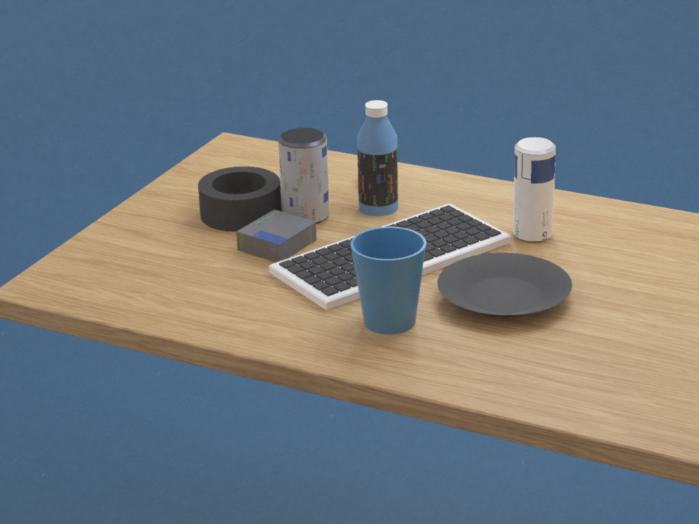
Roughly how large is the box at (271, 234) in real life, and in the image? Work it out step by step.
Physical size ≈ 8.7 cm
Edge pixels: (244, 227), (307, 245)
Apparent size = √((307 - 244)² + (245 - 227)²) = 66 px
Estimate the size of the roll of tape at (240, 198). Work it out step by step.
Physical size ≈ 11.1 cm
Edge pixels: (199, 201), (280, 196)
Apparent size = √((280 - 199)² + (201 - 196)²) = 81 px
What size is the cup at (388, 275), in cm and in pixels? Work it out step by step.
Physical size ≈ 13.1 cm
Edge pixels: (388, 227), (388, 334)
Apparent size = 334 - 227 = 107 px
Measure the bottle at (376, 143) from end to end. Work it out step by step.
Physical size ≈ 16.2 cm
Edge pixels: (376, 100), (378, 215)
Apparent size = √((378 - 376)² + (215 - 100)²) = 115 px
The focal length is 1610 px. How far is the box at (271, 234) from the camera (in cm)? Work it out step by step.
Depth = focal length × physical size / apparent size = 1610 × 8.7 / 66 = 212.2 cm
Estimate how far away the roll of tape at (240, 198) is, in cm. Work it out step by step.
Depth = focal length × physical size / apparent size = 1610 × 11.1 / 81 = 220.6 cm
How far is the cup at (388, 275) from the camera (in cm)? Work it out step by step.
Depth = focal length × physical size / apparent size = 1610 × 13.1 / 107 = 197.1 cm
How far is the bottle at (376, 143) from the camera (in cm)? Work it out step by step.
Depth = focal length × physical size / apparent size = 1610 × 16.2 / 115 = 226.8 cm
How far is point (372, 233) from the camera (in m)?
1.956
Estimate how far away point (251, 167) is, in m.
2.281
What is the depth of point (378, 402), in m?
1.841
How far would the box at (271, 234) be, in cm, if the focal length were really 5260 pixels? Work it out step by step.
Depth = focal length × physical size / apparent size = 5260 × 8.7 / 66 = 693.4 cm
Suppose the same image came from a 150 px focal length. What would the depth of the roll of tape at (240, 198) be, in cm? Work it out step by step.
Depth = focal length × physical size / apparent size = 150 × 11.1 / 81 = 20.6 cm
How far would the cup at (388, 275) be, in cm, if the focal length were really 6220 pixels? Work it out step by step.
Depth = focal length × physical size / apparent size = 6220 × 13.1 / 107 = 761.5 cm
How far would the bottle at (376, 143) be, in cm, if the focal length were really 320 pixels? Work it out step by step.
Depth = focal length × physical size / apparent size = 320 × 16.2 / 115 = 45.1 cm
